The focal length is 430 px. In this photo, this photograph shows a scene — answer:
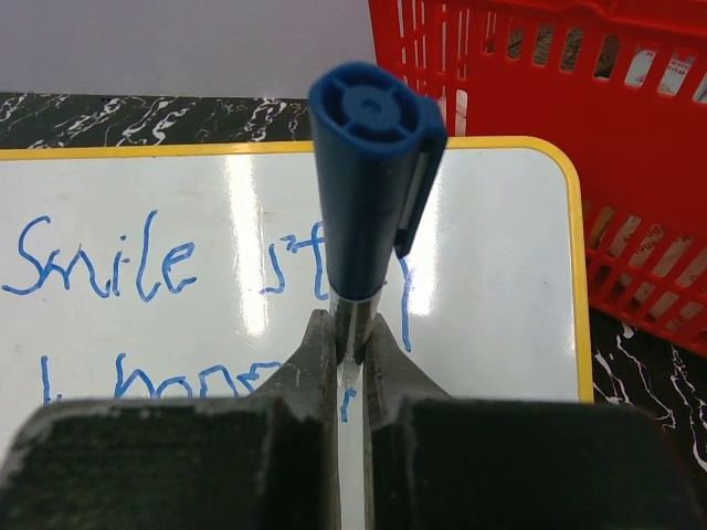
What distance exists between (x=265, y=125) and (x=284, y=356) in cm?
45.3

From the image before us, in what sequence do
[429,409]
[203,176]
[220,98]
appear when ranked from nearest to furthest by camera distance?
[429,409]
[203,176]
[220,98]

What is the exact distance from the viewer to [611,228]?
28.4 cm

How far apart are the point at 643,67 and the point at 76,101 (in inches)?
28.46

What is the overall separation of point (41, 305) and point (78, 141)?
1.460ft

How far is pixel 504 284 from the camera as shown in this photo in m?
0.19

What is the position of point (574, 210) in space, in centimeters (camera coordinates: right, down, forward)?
(9.9, -2.7, 19.6)

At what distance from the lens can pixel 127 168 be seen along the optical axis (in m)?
0.22

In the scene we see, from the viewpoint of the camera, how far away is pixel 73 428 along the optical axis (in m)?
0.03

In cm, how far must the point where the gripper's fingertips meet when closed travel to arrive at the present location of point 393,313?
4.7

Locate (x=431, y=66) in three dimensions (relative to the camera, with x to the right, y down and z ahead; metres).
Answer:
(0.048, -0.133, 0.282)

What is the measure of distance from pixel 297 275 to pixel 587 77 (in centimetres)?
18.6

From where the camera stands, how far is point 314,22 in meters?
0.54

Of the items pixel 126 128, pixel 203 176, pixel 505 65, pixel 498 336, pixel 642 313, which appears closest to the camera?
pixel 498 336

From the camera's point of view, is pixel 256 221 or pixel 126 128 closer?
pixel 256 221

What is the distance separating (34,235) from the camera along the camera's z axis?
224 mm

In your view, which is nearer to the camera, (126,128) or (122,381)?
(122,381)

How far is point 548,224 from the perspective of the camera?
196 millimetres

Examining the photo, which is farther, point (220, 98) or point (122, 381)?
point (220, 98)

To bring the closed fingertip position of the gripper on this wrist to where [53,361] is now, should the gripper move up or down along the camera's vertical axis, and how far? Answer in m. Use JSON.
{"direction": "down", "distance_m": 0.026}

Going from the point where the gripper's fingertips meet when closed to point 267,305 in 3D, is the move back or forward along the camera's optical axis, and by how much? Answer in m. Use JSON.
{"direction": "forward", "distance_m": 0.048}

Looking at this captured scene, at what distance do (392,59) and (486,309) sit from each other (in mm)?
196

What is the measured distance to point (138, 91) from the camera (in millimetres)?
640

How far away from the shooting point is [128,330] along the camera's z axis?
20.7cm

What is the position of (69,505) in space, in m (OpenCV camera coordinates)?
(-0.020, 0.016, 0.030)

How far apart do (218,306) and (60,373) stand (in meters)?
0.09

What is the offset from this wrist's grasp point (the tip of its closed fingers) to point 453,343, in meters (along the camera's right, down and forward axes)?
(0.043, 0.013, 0.038)
